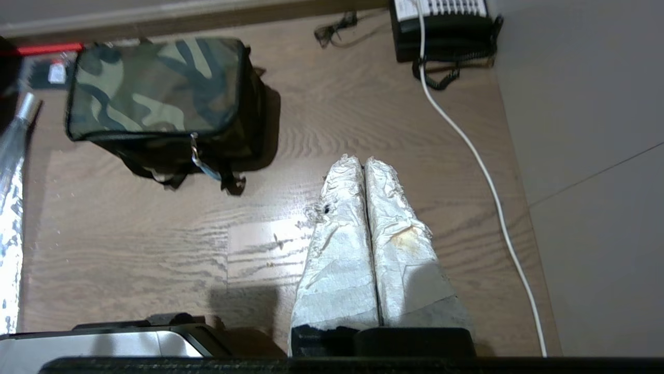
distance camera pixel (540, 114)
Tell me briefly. 0.576 m, roughly.
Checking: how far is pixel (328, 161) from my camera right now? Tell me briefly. Approximately 0.709 m.
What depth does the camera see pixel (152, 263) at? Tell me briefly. Around 0.678 m.
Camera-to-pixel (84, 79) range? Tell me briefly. Close to 0.596 m.
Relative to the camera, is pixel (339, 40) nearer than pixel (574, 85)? no
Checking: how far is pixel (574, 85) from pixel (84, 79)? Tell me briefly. Approximately 0.811 m.
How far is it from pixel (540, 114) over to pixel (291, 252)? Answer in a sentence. They're about 0.517 m apart.
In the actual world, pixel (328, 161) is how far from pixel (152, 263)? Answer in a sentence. It's about 0.415 m.
